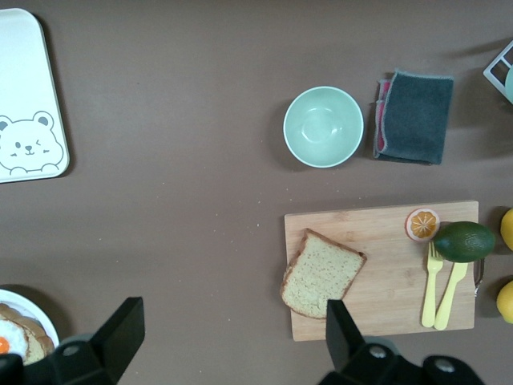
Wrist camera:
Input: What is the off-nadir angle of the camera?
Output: Approx. 9°.
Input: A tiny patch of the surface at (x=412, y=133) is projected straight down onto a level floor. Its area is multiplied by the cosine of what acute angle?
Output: Approx. 15°.
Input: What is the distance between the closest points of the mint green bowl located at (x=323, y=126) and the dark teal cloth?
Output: Approx. 30 mm.
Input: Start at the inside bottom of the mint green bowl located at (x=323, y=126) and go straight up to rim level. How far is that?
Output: Approx. 43 mm.
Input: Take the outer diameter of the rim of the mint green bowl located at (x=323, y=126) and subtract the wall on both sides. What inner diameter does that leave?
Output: Approx. 110 mm.
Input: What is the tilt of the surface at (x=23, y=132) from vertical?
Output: Approx. 89°.
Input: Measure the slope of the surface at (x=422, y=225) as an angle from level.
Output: Approx. 1°.
